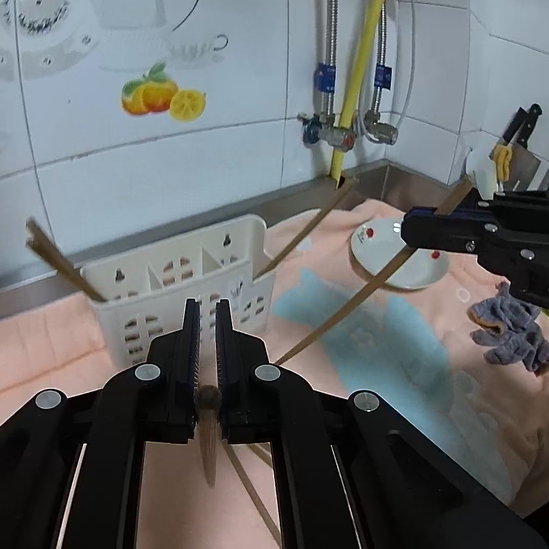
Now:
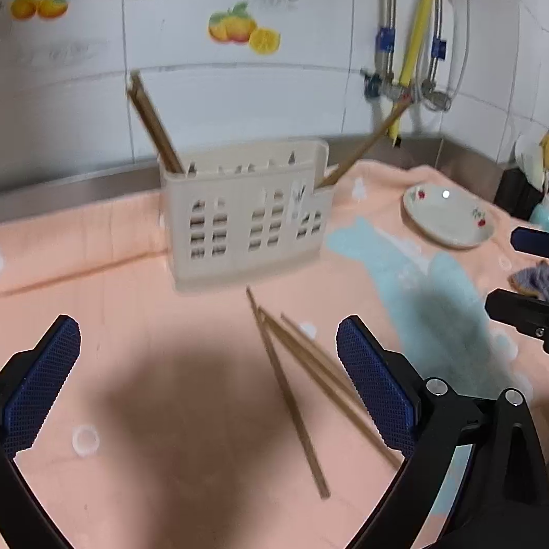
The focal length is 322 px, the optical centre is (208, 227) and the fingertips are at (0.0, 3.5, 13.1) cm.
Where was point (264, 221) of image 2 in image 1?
[202, 322]
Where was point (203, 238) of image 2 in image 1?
[141, 348]
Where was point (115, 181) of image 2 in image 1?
[44, 286]
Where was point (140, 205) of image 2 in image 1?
[73, 307]
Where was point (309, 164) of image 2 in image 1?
[245, 261]
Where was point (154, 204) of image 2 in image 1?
[87, 306]
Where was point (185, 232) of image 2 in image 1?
[121, 348]
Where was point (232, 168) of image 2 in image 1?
[162, 266]
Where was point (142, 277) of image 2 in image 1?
[87, 376]
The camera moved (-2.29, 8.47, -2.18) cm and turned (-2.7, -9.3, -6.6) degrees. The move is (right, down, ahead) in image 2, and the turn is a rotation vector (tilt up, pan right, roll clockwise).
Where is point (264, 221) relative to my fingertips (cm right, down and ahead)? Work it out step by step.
Same point in image 1: (202, 322)
Lens distortion: small
Corrected for the turn = (202, 322) rotated by (2.7, 9.3, 6.6) degrees = (244, 308)
Shift in y = 308 - 221 = 87 px
Pixels from centre = 308 - 227 = 81 px
Depth = (focal length * move down - pixels from centre * move ahead) / shift = (322 * 8.47 - 81 * (-2.18)) / 87 = (2727.34 - (-176.58)) / 87 = 2903.92 / 87 = 33.4 cm
Right of the camera = (x - centre x) * depth / focal length = (264 - 208) * 33.4 / 322 = 5.8 cm
Down from the camera = (y - centre y) * depth / focal length = (221 - 227) * 33.4 / 322 = -0.6 cm
From the fingertips = (right, down, depth) - fingertips = (5.8, -0.6, 33.4) - (0.0, 3.5, 13.1) = (5.8, -4.1, 20.3) cm
Would the fingertips close on that exact spot? no
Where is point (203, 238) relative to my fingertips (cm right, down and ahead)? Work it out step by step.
Same point in image 1: (141, 348)
Lens distortion: too large to triangulate
Estimated depth ~ 31.9 cm
Right of the camera = (x - centre x) * depth / focal length = (203 - 208) * 31.9 / 322 = -0.5 cm
Down from the camera = (y - centre y) * depth / focal length = (238 - 227) * 31.9 / 322 = 1.1 cm
From the fingertips = (right, down, depth) - fingertips = (-0.5, 1.1, 31.9) - (0.0, 3.5, 13.1) = (-0.5, -2.4, 18.8) cm
Would the fingertips close on that exact spot? no
